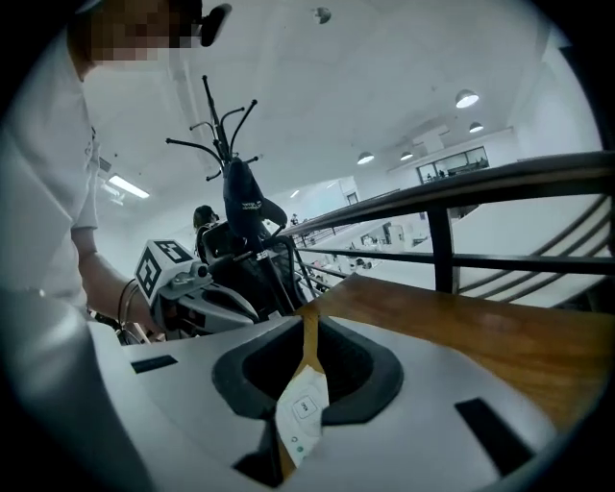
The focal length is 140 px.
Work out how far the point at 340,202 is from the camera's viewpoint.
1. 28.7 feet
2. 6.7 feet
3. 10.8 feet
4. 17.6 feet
4
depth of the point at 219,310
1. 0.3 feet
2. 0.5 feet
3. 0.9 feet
2
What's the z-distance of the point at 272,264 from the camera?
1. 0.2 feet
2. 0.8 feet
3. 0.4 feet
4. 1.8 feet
4
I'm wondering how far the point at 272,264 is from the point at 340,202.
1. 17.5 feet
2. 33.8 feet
1
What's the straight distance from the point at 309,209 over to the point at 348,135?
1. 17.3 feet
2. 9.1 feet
2
